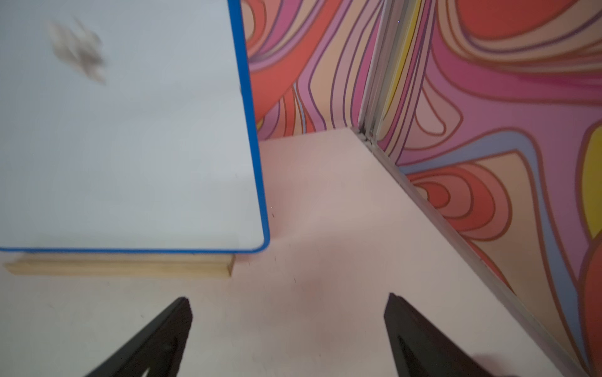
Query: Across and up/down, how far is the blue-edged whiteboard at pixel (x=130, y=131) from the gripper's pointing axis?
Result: left by 11.3 cm; up by 5.6 cm
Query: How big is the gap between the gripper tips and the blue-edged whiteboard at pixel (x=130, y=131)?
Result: around 15.0 cm
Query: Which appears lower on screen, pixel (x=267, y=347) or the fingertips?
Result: pixel (x=267, y=347)
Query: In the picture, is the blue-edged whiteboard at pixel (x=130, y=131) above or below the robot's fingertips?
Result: above
